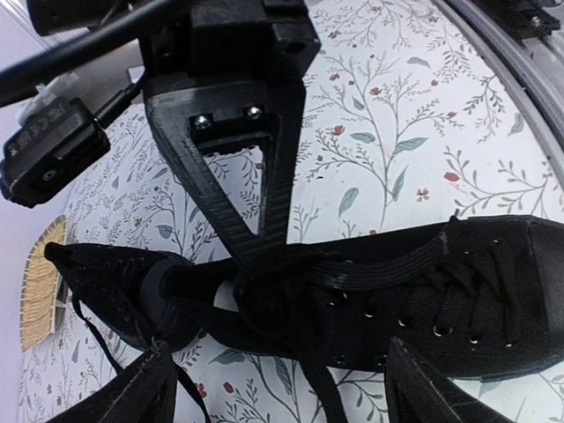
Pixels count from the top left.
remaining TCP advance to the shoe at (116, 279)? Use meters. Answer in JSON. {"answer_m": 0.112}
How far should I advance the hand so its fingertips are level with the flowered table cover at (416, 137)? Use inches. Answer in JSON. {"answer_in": 6.1}
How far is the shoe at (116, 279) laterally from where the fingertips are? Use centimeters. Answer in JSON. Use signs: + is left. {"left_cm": 13.8}
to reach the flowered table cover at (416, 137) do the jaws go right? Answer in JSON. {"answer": true}
